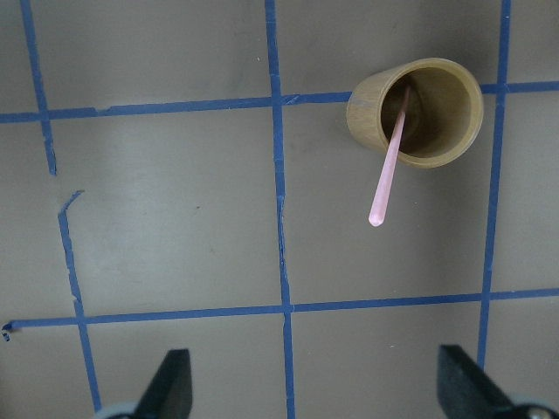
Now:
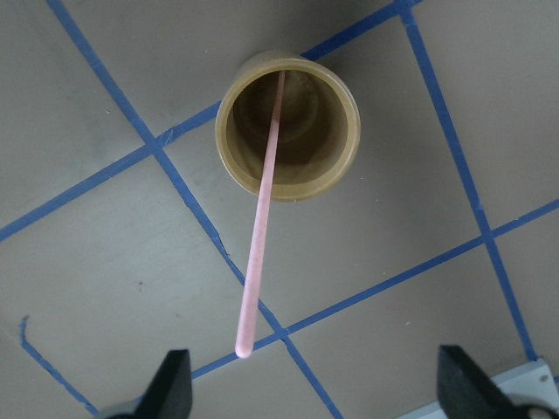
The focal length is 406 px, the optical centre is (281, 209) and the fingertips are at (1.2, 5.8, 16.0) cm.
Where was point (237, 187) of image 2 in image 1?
[320, 165]
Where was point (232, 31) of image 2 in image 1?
[379, 48]
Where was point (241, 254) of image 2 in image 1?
[292, 222]
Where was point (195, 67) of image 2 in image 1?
[340, 59]
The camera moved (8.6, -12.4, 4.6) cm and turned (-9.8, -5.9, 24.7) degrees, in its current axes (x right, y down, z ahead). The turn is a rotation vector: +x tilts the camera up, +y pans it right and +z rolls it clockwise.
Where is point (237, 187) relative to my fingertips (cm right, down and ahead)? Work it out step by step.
In image 1: (320, 165)
Lens distortion: small
With the camera's turn undone = (320, 165) rotated by (9.8, 5.9, -24.7) degrees = (325, 71)
Parallax in y = 71 − 187 = -116 px
Pixels from centre = 71 − 209 = -138 px
Depth = (focal length × move down − pixels from centre × move ahead) / parallax = (406 × (-12.4) − (-138) × 4.6) / (-116) = (-5034.4 − (-634.8)) / (-116) = -4399.6 / (-116) = 37.9 cm
Right of the camera = (x − centre x) × depth / focal length = (237 − 281) × 37.9 / 406 = -4.1 cm
Down from the camera = (y − centre y) × depth / focal length = (187 − 209) × 37.9 / 406 = -2.1 cm
Offset = (right, down, depth) − fingertips = (-4.1, -2.1, 37.9) − (1.2, 5.8, 16.0) = (-5.3, -7.9, 21.9) cm
Between the fingers? no
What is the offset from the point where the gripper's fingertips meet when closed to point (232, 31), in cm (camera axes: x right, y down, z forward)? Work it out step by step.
In image 1: (379, 48)
Lens distortion: small
With the camera's turn undone = (379, 48) rotated by (9.8, 5.9, -24.7) degrees = (333, -82)
Parallax in y = -82 − 31 = -113 px
Pixels from centre = -82 − 209 = -291 px
Depth = (focal length × move down − pixels from centre × move ahead) / parallax = (406 × (-12.4) − (-291) × 4.6) / (-113) = (-5034.4 − (-1338.6)) / (-113) = -3695.8 / (-113) = 32.7 cm
Right of the camera = (x − centre x) × depth / focal length = (232 − 281) × 32.7 / 406 = -3.9 cm
Down from the camera = (y − centre y) × depth / focal length = (31 − 209) × 32.7 / 406 = -14.3 cm
Offset = (right, down, depth) − fingertips = (-3.9, -14.3, 32.7) − (1.2, 5.8, 16.0) = (-5.1, -20.1, 16.7) cm
Between the fingers? no
